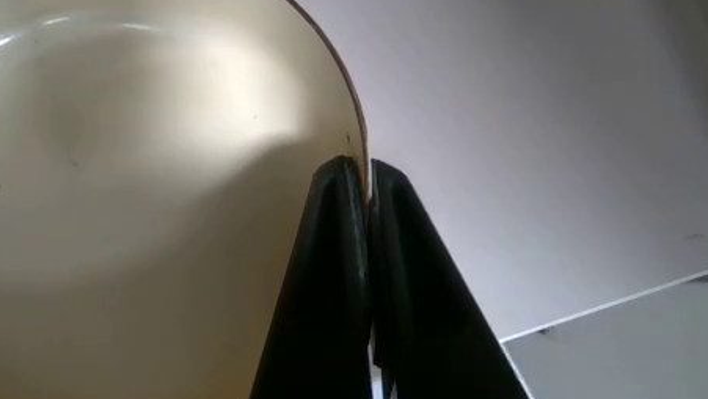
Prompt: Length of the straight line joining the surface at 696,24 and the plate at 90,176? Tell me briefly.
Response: Roughly 186 mm.

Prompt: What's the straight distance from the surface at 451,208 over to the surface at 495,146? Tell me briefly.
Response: Roughly 22 mm.

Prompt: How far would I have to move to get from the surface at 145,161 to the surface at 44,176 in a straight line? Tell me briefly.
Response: 28 mm

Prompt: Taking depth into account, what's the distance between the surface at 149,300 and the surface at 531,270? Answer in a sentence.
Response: I'd say 109 mm.

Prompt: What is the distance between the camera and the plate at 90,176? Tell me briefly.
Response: Estimated at 141 mm.

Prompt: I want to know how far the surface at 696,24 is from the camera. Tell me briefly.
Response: Around 161 mm.

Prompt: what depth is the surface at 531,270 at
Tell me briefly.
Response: 153 mm, roughly.

